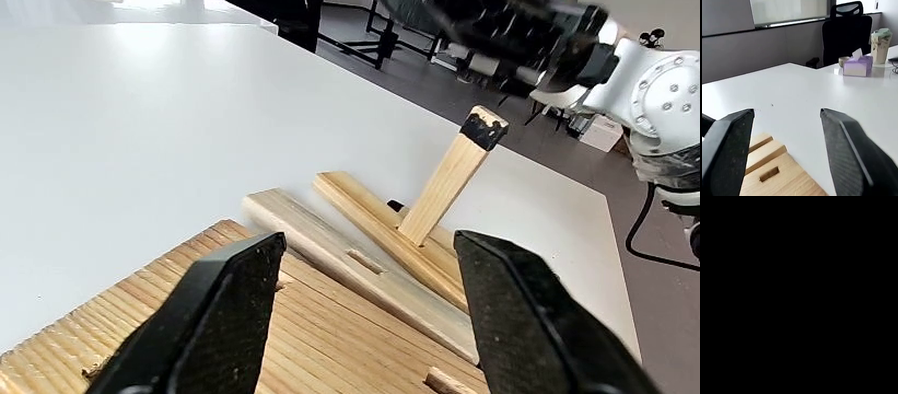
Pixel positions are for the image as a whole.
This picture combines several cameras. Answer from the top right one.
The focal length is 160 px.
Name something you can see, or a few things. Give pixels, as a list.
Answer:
- office chair (846, 26)

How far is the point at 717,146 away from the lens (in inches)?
2.39

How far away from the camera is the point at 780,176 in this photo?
23.9 centimetres

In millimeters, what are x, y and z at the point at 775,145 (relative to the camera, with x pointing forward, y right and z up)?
(308, -48, -93)

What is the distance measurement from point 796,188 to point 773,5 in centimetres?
147.6

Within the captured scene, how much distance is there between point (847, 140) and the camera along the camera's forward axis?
0.217ft

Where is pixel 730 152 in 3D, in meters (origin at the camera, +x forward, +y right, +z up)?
(0.067, -0.030, -0.024)

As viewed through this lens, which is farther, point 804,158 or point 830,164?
point 804,158

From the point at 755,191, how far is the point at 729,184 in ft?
0.611

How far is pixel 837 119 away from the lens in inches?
3.11

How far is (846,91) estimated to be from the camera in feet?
1.869

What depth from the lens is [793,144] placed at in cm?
33.6

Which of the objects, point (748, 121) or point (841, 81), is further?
point (841, 81)

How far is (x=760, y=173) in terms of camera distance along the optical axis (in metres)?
0.250

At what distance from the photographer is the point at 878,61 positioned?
0.770 metres

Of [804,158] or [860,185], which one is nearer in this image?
[860,185]

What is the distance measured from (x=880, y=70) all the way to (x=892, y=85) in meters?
0.165

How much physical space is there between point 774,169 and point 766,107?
0.278 metres
